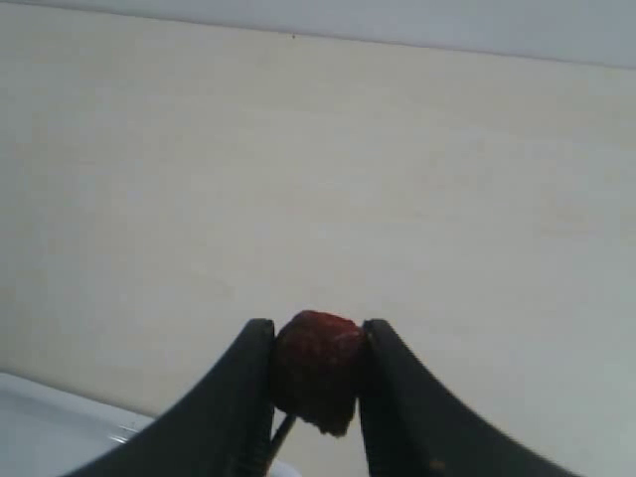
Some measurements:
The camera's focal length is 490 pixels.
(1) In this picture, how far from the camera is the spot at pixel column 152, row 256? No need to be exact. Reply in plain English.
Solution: Maybe 10 inches.
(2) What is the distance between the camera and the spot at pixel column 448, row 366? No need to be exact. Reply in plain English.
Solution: It's about 9 inches away.
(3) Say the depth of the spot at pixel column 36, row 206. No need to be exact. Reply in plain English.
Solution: 10 inches.
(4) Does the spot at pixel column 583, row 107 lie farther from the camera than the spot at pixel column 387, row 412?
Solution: Yes.
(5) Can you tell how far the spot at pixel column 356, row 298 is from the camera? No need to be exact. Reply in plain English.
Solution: Approximately 10 inches.
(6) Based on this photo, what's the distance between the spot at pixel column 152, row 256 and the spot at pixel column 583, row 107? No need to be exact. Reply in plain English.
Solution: They're about 10 inches apart.
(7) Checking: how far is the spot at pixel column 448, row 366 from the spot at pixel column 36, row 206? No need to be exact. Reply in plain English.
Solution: ~9 inches
